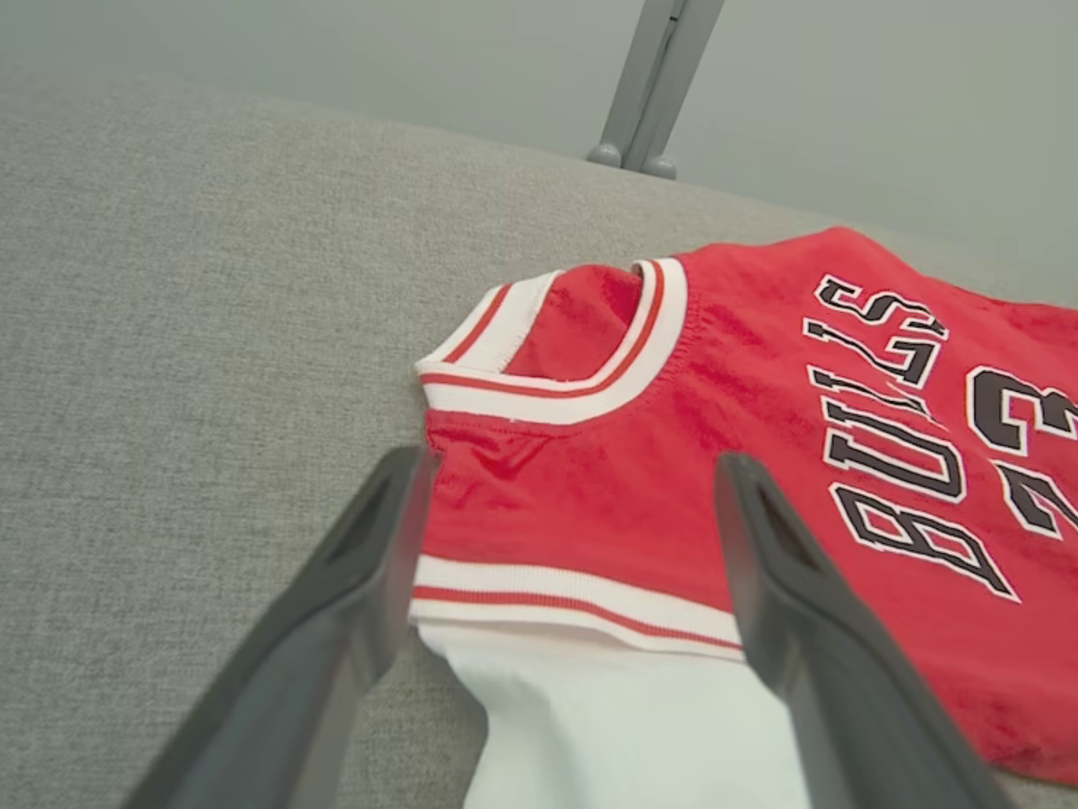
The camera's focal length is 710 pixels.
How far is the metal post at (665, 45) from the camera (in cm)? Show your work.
Physical size ≈ 7.6 cm
Endpoints: (633, 35), (701, 57)
Size in the image = √((701 − 633)² + (57 − 35)²) = 71 px
Depth = focal length × physical size ÷ size in the image = 710 × 7.6 ÷ 71 = 76.0 cm
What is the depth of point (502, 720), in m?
0.166
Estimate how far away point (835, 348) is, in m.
0.294
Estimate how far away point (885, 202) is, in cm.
89.6
